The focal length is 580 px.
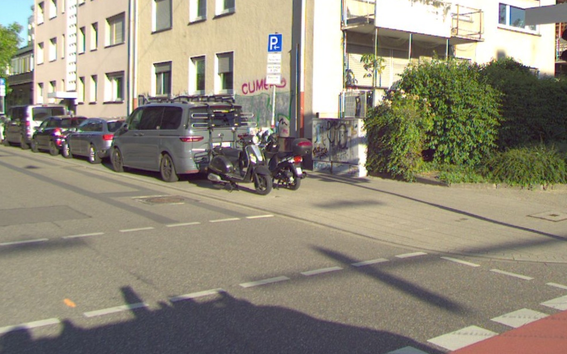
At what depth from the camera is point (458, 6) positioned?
19.5 meters

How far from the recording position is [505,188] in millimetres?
11903

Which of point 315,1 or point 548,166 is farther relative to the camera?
point 315,1

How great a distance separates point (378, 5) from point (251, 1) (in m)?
5.11

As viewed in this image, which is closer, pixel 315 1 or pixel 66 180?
pixel 66 180

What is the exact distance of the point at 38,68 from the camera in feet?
138

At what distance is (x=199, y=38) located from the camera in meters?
21.8

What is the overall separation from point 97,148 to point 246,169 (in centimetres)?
883

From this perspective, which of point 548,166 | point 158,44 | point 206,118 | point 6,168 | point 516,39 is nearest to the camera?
point 548,166

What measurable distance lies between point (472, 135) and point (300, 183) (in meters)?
4.46

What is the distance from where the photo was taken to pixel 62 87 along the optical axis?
123 feet

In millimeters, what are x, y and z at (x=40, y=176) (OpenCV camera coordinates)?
(-6008, -51, 15118)

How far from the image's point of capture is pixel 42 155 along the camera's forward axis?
22.9 metres

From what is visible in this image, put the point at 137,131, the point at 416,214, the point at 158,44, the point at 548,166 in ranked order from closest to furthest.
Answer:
the point at 416,214
the point at 548,166
the point at 137,131
the point at 158,44

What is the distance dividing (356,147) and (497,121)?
3.62 meters

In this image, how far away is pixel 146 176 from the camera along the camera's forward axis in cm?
1512

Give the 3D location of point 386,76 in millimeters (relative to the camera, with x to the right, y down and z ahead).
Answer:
(3286, -3074, 17900)

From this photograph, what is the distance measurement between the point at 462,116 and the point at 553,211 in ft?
15.3

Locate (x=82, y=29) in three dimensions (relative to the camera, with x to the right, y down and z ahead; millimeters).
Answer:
(-11659, -8294, 34282)

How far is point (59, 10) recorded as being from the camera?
3745 cm

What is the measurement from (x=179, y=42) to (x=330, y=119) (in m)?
10.5

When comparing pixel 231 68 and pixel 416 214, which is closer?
pixel 416 214

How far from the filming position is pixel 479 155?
559 inches
